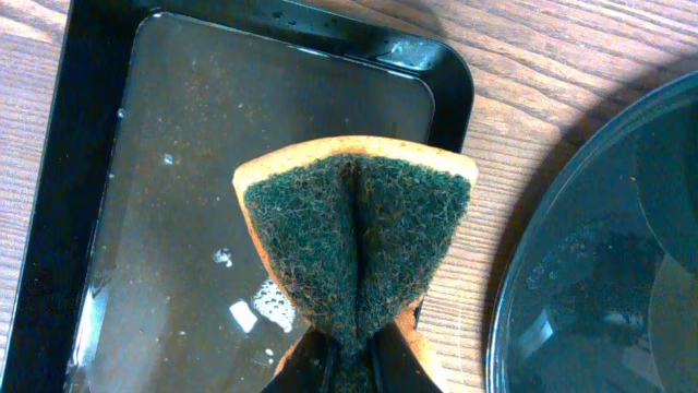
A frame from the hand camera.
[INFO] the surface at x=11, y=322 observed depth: 15.4cm.
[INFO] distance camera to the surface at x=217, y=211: 20.2cm.
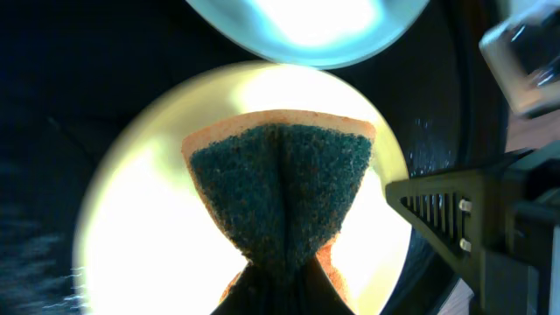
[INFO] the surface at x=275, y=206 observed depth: 7.7cm.
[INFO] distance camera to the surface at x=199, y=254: 15.4cm.
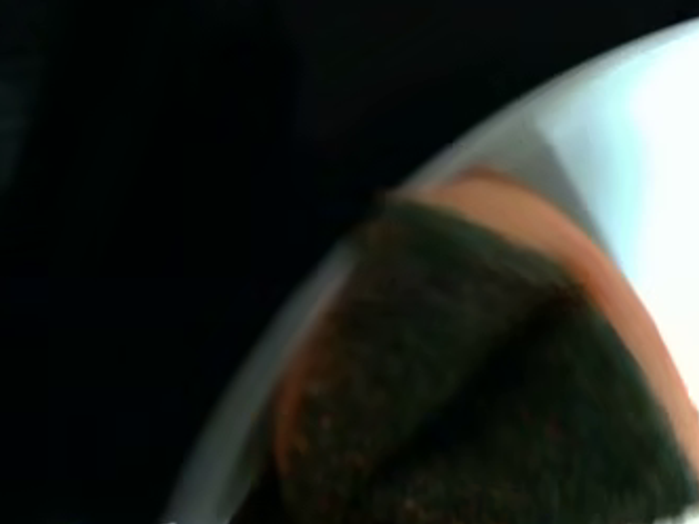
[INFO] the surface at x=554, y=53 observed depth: 10.4cm.
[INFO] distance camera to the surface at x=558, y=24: 10.4cm.
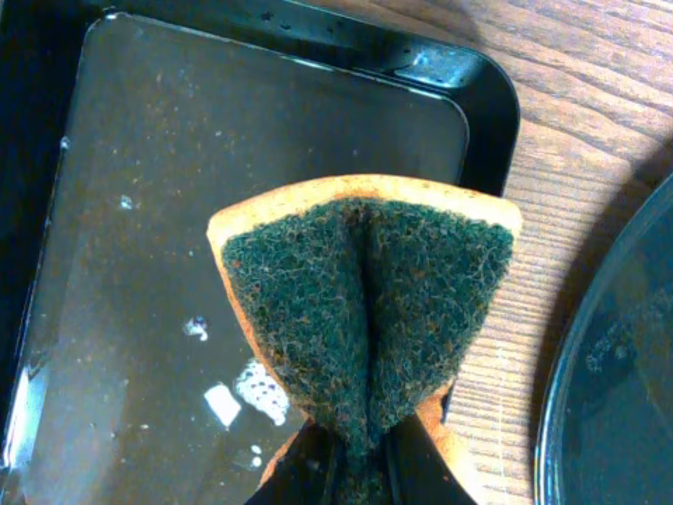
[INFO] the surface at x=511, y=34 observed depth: 20.6cm.
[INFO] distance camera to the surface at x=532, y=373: 21.9cm.
